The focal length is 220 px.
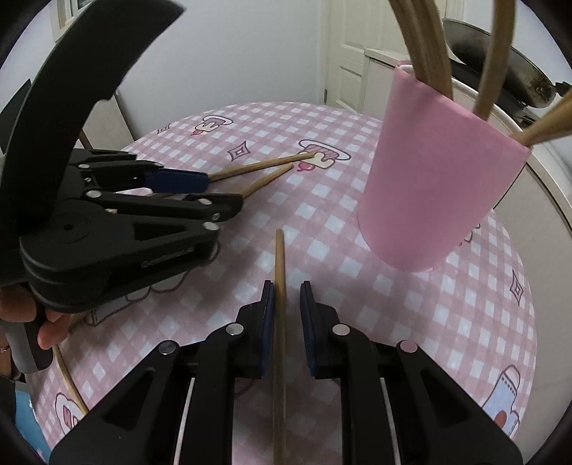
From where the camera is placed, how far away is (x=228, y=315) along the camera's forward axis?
120mm

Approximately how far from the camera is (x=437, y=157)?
0.07 meters

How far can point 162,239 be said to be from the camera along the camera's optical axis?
0.228ft

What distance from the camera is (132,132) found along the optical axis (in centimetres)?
112.4

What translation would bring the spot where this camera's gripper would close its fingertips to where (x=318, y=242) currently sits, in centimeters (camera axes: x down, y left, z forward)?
(-3.0, -2.1, 1.8)

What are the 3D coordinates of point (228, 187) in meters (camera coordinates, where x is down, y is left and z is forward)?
(-0.038, 0.048, 0.179)

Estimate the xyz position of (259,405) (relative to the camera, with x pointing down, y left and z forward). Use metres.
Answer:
(0.091, 0.014, 0.091)

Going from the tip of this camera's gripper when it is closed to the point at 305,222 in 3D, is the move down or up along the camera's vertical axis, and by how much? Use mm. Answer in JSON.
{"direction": "up", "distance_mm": 44}

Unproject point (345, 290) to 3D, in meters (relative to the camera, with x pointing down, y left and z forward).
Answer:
(0.035, -0.036, 0.127)

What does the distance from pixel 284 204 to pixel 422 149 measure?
110mm

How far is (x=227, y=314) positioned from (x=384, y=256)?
0.10m

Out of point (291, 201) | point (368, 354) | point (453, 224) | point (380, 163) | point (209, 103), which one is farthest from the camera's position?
point (209, 103)

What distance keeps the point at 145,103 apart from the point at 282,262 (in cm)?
151.4

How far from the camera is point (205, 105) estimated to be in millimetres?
1234

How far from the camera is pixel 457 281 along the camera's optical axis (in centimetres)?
12.3

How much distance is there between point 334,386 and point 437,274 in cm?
10.2

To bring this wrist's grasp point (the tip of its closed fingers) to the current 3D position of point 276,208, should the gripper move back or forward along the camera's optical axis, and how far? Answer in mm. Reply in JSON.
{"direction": "forward", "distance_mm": 35}

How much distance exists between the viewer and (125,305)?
0.399 ft

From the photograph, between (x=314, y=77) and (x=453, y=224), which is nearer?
(x=453, y=224)

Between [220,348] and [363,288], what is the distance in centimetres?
9.4

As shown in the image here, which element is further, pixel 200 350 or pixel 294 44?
pixel 294 44

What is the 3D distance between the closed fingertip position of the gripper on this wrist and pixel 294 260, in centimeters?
2.2

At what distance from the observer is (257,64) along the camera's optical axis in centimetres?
112.4

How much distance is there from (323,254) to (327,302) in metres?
0.03

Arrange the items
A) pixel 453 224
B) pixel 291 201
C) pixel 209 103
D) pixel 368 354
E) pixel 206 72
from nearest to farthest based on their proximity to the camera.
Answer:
pixel 368 354 < pixel 453 224 < pixel 291 201 < pixel 206 72 < pixel 209 103

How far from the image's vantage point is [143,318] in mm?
117
